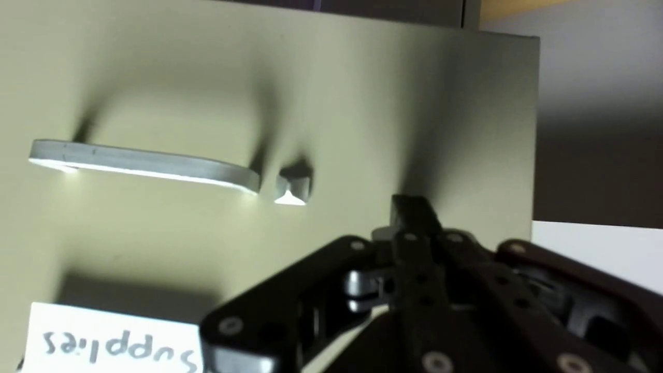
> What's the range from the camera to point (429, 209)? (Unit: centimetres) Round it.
About 15 cm
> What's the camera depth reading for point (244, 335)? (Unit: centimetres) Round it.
About 8 cm
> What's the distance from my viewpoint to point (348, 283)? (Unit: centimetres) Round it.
About 12 cm
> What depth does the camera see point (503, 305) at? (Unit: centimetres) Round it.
About 9 cm
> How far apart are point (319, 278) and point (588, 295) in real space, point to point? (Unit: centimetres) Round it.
About 7 cm
